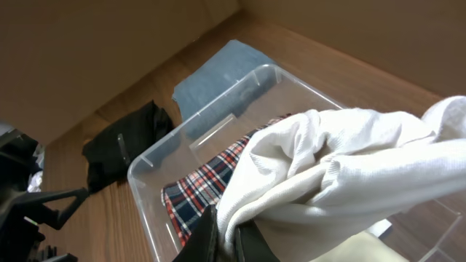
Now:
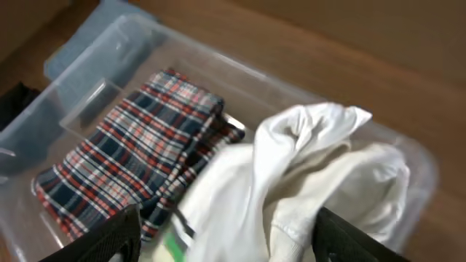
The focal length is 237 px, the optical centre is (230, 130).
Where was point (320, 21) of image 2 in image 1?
[460, 89]
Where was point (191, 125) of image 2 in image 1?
hidden
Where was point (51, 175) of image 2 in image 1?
[177, 191]
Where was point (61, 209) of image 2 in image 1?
[183, 225]
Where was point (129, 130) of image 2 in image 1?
hidden
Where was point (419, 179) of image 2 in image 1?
out of view
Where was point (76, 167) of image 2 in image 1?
[200, 189]
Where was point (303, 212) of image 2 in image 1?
moved
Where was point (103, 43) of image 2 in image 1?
[240, 86]
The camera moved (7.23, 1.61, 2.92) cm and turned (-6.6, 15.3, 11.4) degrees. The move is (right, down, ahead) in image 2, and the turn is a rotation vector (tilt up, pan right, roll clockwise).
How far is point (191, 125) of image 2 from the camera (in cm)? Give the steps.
Match in image 1: hidden, so can't triangulate
Depth by eye ≈ 28.2 cm
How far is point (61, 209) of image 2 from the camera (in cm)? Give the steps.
Match in image 1: (183, 225)
Lens distortion: small
With the camera's turn undone = (183, 225) rotated by (6.6, -15.3, -11.4) degrees = (135, 215)
Parallax in x = 135 - 61 = 74 px
Pixels from centre = 135 - 230 = -95 px
Depth = (focal length · move right - pixels from centre · move ahead) / parallax = (237 · 7.23 - (-95) · 2.92) / 74 = (1713.51 - (-277.4)) / 74 = 1990.91 / 74 = 26.9 cm
